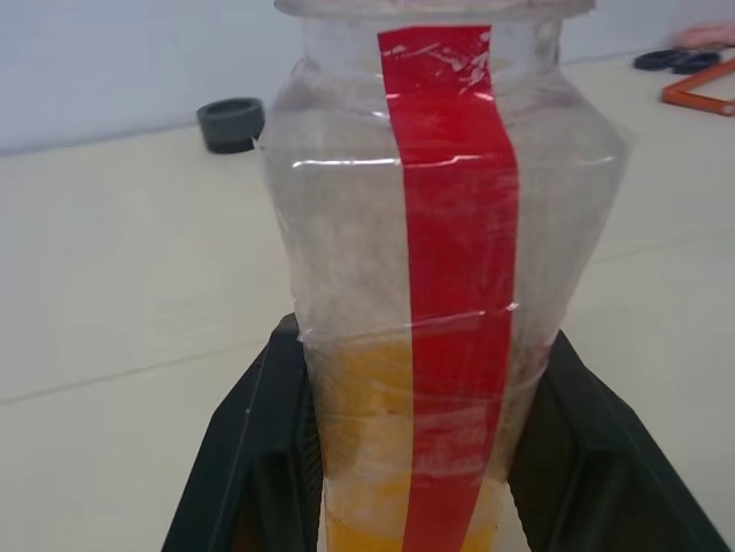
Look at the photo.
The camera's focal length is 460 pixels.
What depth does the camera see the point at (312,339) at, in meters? I'd say 0.065 m.
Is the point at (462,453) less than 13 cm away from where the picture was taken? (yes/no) Yes
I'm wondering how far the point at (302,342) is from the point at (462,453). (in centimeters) 2.8 cm
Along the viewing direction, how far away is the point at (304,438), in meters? 0.061 m or so.
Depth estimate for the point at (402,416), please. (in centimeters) Depth: 6.2 cm.
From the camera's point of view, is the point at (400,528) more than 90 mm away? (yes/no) No
